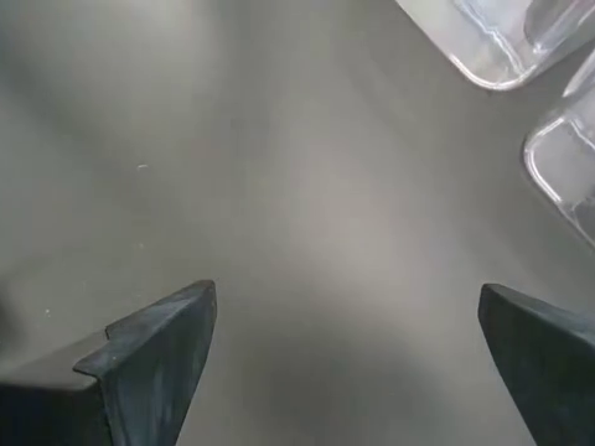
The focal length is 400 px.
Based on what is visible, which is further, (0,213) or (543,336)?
(0,213)

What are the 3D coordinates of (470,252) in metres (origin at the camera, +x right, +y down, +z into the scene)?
(0.099, 0.017, 0.227)

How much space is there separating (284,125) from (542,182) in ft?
0.521

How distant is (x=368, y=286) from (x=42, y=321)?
0.620ft

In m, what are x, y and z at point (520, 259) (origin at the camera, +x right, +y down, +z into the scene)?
(0.127, 0.021, 0.223)

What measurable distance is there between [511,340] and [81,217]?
0.243 metres

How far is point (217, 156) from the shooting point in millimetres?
253

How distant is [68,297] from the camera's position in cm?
23.7

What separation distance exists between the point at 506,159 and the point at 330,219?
0.113m

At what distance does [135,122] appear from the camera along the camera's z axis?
263mm

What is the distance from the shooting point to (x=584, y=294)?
21.6cm

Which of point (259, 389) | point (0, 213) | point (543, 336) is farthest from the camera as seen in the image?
point (0, 213)

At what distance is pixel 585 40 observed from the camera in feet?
0.832

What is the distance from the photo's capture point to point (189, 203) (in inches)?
9.69

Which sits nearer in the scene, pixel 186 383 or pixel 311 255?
pixel 186 383

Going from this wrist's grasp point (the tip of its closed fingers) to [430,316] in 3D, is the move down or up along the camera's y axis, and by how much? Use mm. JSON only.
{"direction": "down", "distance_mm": 32}

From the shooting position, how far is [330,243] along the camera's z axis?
0.767ft

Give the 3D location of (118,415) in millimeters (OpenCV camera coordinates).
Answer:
(-28, 30, 63)

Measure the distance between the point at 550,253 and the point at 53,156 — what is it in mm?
308

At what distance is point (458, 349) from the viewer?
214mm

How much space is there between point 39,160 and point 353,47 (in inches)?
8.53

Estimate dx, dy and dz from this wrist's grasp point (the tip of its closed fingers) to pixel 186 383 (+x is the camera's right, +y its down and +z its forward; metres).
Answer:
(-0.038, 0.015, -0.021)

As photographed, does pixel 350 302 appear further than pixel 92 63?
No

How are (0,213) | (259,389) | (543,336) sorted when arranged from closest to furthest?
(543,336), (259,389), (0,213)

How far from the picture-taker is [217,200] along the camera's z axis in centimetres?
24.5

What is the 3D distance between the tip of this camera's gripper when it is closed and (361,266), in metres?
0.123

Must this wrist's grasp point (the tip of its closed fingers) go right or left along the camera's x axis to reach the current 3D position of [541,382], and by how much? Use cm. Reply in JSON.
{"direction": "right", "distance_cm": 3.6}
